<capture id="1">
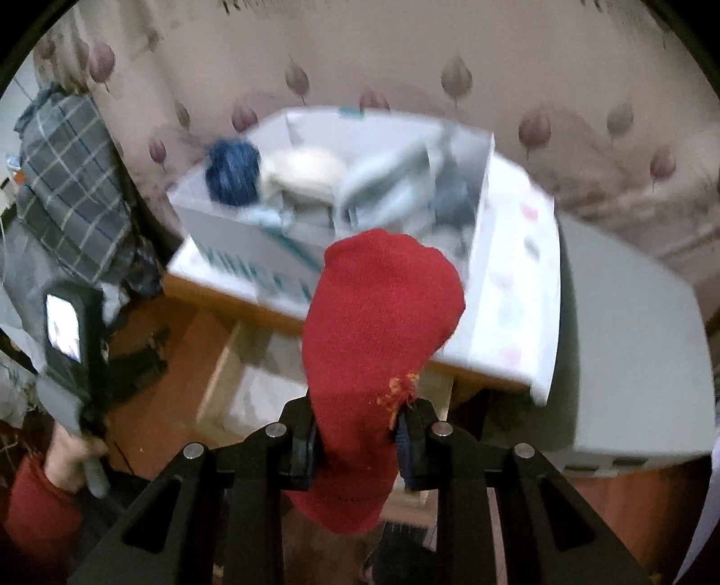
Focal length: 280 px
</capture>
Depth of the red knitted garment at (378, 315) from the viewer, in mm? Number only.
87

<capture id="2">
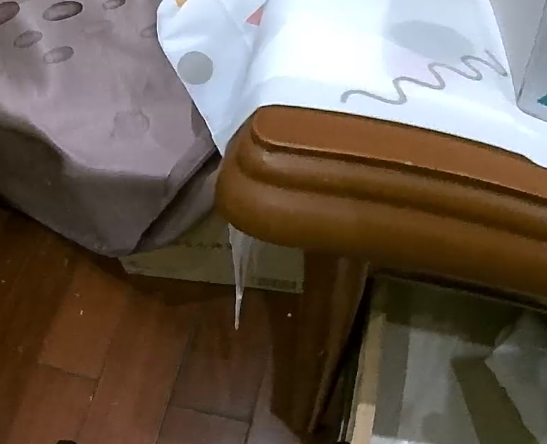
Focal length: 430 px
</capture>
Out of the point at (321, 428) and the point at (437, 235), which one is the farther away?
point at (321, 428)

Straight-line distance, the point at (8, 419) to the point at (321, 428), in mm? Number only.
477

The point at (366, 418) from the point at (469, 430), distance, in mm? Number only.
112

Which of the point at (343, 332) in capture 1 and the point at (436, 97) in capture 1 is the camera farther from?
point at (436, 97) in capture 1

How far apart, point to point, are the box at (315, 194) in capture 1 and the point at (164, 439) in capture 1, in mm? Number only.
878

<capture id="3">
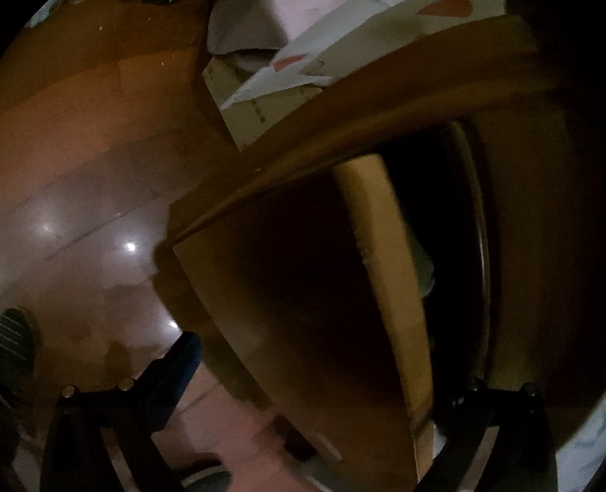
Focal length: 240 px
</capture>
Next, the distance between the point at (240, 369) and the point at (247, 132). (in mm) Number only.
458

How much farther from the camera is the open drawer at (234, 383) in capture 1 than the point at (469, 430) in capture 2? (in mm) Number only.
187

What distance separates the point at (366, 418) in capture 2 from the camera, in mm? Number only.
212

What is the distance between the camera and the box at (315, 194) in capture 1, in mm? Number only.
256

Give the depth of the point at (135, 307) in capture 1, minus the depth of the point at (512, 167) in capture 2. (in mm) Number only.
806

